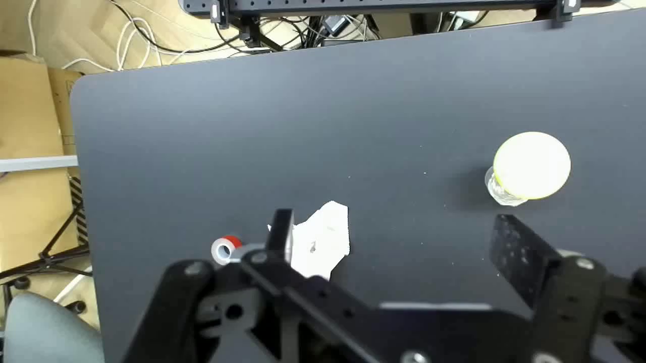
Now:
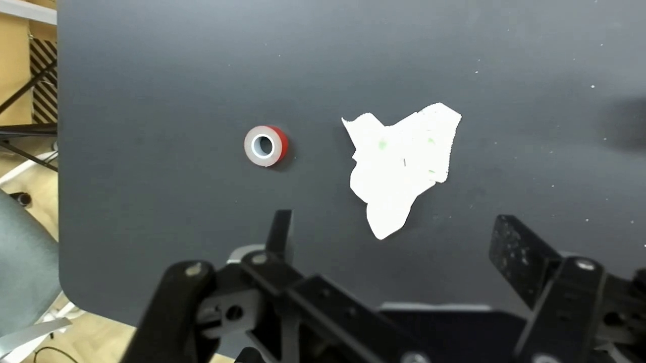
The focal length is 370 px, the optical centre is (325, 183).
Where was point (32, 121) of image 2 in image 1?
[78, 243]
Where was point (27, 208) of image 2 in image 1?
[81, 315]
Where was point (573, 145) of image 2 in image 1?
[425, 213]
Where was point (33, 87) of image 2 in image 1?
[76, 215]
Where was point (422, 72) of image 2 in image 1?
[315, 183]
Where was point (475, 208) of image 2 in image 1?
[375, 268]
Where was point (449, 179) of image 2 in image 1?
[352, 251]
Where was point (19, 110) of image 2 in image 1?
[68, 236]
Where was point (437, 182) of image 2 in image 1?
[345, 255]
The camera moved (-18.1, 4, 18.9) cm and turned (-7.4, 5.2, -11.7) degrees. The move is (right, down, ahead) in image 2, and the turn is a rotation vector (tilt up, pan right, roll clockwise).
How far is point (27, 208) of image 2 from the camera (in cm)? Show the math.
Same point in image 1: (81, 315)
Lens distortion: small
Corrected for the turn = (81, 315) rotated by (7.4, -5.2, 11.7) degrees = (20, 214)
Shift in x = 20 - 27 = -7 px, too small to triangulate
Depth by eye ~ 177.3 cm
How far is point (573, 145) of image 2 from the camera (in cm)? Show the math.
Same point in image 1: (425, 213)
Lens distortion: small
Corrected for the turn = (425, 213) rotated by (7.4, -5.2, 11.7) degrees = (386, 181)
Shift in x = 386 - 573 = -187 px
Pixels from centre = 386 - 325 = 61 px
Depth = (focal length * move right - pixels from centre * move ahead) / shift = (370 * (-18.1) - 61 * 18.9) / (-187) = (-6697 - 1152.9) / (-187) = -7849.9 / (-187) = 42.0 cm
